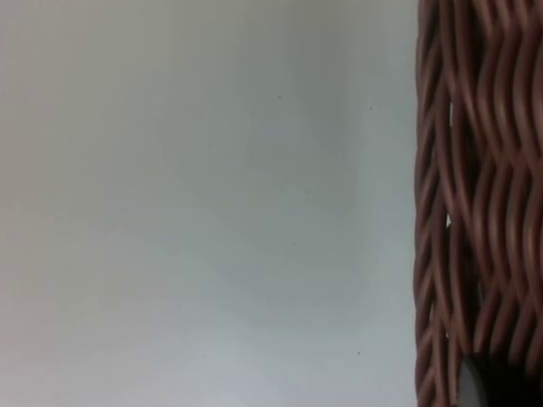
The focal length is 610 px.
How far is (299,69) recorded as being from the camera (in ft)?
1.125

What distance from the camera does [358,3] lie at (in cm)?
35.5

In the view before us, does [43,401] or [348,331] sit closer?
[43,401]

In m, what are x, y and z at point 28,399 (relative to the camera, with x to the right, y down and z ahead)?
(-0.116, 0.094, 0.298)

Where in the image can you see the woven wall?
(501, 175)

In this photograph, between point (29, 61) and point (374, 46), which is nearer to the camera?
point (29, 61)

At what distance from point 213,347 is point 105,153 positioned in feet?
0.386

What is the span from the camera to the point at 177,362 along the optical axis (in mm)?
326

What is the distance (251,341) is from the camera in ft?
1.123

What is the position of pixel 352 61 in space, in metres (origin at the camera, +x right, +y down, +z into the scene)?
(0.046, -0.081, 0.355)

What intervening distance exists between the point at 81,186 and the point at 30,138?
0.103 ft

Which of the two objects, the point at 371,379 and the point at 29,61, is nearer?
the point at 29,61

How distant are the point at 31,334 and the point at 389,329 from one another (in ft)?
0.673

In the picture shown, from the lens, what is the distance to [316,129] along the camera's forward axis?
1.146 feet

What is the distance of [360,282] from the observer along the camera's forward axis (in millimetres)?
368

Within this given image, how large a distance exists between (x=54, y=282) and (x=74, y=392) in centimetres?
5.6

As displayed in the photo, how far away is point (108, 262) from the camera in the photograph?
1.011 feet

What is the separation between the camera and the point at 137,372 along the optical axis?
31.8 centimetres
